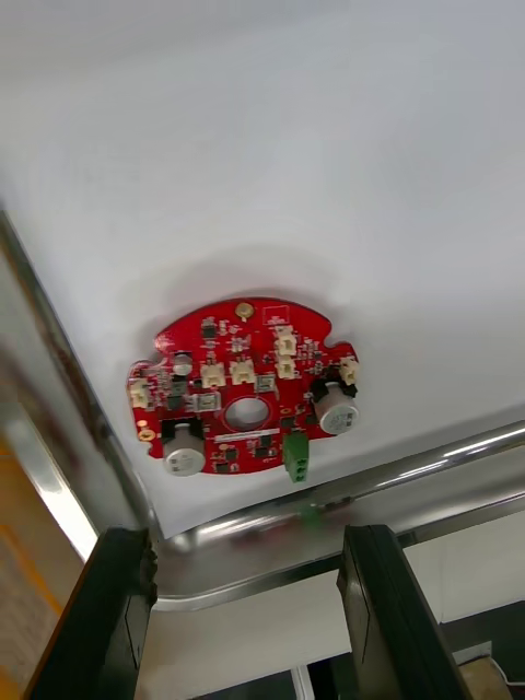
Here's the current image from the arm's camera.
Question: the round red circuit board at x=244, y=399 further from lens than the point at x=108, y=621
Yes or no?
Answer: yes

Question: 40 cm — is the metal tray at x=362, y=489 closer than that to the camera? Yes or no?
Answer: yes

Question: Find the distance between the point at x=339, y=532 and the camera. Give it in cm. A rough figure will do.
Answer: Approximately 20 cm.

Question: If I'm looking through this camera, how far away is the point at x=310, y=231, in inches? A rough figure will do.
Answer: It's 6 in away.

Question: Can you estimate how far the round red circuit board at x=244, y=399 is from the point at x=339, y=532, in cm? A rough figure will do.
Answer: My estimate is 8 cm.

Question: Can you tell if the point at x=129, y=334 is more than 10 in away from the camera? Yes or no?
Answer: no

